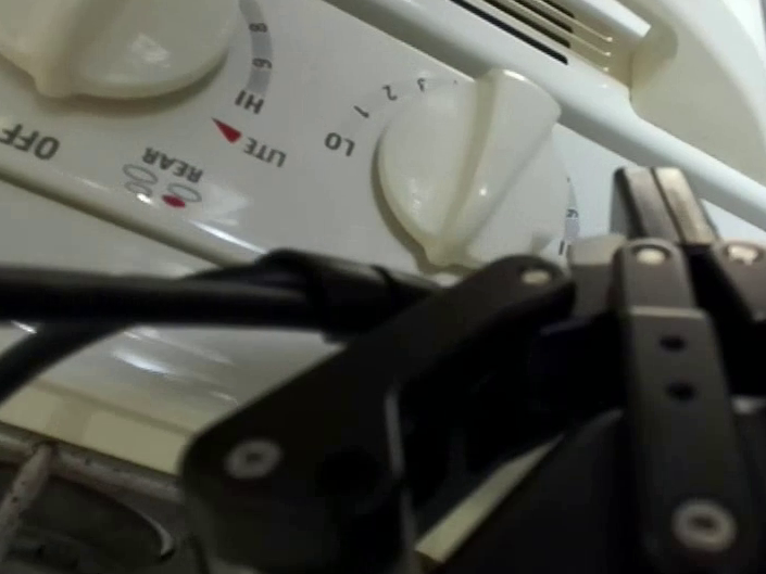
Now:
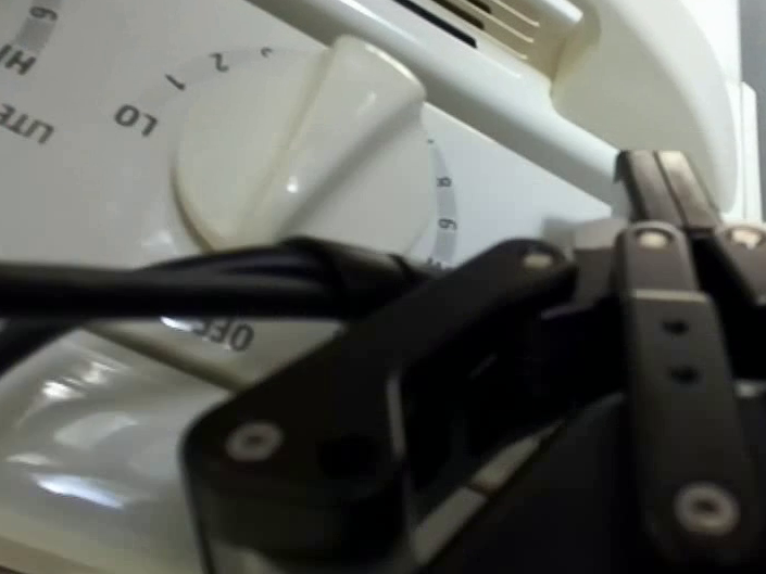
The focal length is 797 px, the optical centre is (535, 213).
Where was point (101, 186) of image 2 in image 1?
[328, 198]
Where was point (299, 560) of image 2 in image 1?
on the gripper
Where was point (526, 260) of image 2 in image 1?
on the gripper
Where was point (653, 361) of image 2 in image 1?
on the gripper
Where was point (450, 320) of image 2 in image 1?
on the gripper
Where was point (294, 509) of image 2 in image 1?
on the gripper
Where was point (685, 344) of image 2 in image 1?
on the gripper
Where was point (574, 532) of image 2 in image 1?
on the gripper
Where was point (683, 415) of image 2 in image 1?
on the gripper
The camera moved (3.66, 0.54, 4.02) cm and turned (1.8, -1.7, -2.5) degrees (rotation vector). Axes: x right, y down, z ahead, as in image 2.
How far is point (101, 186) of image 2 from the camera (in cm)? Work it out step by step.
In image 1: (328, 198)
Lens distortion: small
Without the rotation = (328, 198) rotated by (-1.8, 1.7, 2.5) degrees = (353, 215)
Disparity in x = 353 - 101 = 252 px
Pixels from centre = 353 - 535 = -182 px
Depth = (focal length · move right - pixels from centre · move ahead) / disparity = (797 · 3.66 - (-182) · 4.02) / 252 = (2917.02 - (-731.64)) / 252 = 3648.66 / 252 = 14.5 cm
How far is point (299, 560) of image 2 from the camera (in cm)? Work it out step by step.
In image 1: it moves with the camera, so can't triangulate
Estimated depth ≈ 7.8 cm
